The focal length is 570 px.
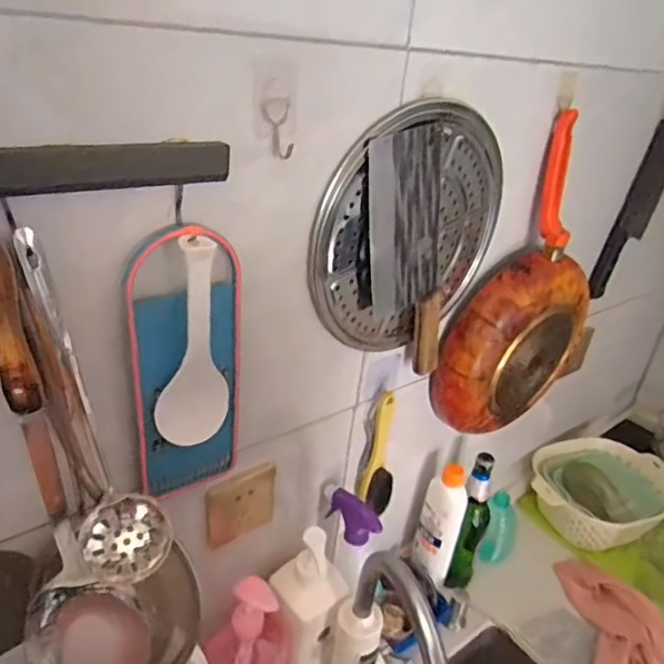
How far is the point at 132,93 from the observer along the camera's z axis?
23.72 inches

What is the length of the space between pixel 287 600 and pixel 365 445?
210 mm

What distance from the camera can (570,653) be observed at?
2.823ft

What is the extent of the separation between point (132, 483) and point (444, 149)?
0.454 meters

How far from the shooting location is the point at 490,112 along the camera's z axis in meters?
0.704

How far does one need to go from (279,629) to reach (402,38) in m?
0.657

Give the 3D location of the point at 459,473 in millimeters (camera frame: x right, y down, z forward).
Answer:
(191, 213, 858)

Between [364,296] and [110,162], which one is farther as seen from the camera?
[364,296]

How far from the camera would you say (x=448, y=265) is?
0.696 metres

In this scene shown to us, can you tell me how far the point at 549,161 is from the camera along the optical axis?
73.1cm

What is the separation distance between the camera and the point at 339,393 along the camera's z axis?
69.2 centimetres

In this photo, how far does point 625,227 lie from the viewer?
3.000ft

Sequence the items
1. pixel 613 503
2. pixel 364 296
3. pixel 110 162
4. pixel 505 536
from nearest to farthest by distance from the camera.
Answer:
pixel 110 162
pixel 364 296
pixel 505 536
pixel 613 503

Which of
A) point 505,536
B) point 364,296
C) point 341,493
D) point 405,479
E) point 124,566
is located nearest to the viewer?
point 124,566

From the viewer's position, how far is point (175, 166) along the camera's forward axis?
1.446 feet

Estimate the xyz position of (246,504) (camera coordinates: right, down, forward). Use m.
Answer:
(-0.099, 0.199, 0.661)

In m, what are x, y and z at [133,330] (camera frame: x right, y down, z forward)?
(-0.160, -0.001, 0.461)

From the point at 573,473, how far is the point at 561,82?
83.7cm

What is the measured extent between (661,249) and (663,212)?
8.7 centimetres

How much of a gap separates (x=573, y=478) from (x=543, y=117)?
31.92 inches

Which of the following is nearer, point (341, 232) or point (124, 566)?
point (124, 566)

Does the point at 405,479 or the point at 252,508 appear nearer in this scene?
the point at 252,508

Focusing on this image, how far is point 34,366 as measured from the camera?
0.404 metres
